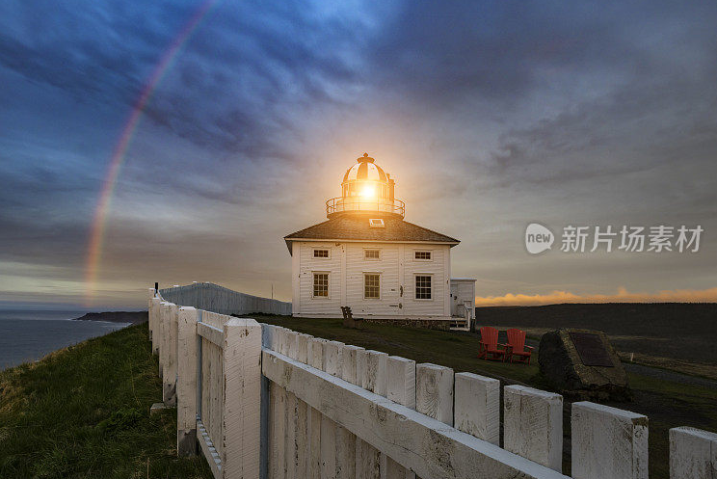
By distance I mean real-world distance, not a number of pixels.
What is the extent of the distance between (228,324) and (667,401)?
9815 mm

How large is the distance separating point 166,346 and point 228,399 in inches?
161

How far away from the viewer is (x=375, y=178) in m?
38.1

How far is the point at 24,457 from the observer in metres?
5.53

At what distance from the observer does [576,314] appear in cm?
5055

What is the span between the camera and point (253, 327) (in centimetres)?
364

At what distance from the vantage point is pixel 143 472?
195 inches

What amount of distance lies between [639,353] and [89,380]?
19.6 meters

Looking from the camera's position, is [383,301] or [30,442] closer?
[30,442]

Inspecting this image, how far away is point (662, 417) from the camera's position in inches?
333

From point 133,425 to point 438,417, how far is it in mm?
5983

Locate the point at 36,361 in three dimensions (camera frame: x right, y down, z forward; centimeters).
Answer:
(-937, 356, 1456)

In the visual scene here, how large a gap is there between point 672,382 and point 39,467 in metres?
13.4

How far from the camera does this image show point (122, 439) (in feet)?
19.8

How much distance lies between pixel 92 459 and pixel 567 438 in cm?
567

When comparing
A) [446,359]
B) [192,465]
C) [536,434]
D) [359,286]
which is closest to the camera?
[536,434]

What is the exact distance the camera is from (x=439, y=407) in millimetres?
1777

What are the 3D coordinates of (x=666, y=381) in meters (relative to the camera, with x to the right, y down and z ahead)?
(7.71, 3.55, 12.70)

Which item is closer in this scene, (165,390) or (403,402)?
(403,402)

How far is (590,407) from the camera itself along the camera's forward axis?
1289 mm

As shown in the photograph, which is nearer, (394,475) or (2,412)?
(394,475)

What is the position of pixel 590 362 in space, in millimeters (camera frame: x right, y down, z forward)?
(4661, 2486, 10185)

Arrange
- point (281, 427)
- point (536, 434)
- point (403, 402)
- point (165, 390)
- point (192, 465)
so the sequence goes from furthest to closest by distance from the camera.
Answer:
point (165, 390) → point (192, 465) → point (281, 427) → point (403, 402) → point (536, 434)
